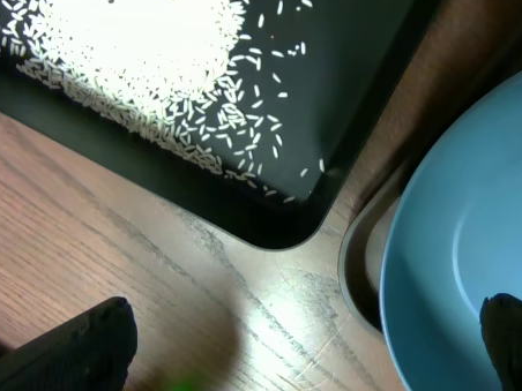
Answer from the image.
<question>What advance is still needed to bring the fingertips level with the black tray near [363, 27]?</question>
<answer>129 millimetres</answer>
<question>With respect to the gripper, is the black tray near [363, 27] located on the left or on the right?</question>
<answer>right</answer>
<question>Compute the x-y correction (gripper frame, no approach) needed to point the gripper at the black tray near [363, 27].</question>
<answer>29 millimetres right, 61 millimetres up</answer>
